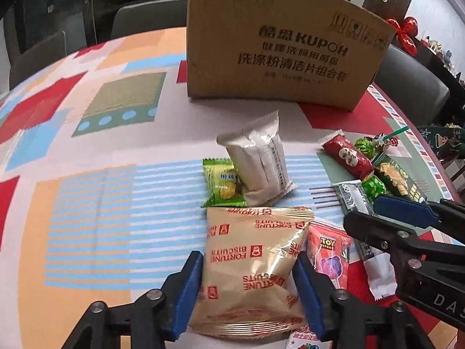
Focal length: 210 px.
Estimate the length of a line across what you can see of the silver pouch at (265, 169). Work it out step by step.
True size: about 5.6 cm
Edges: (246, 124), (277, 198)
Apparent size = sqrt((277 - 246)^2 + (198 - 124)^2) = 80 px
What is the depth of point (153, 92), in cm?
21.3
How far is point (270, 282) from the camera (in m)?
0.095
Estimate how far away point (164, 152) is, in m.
0.166
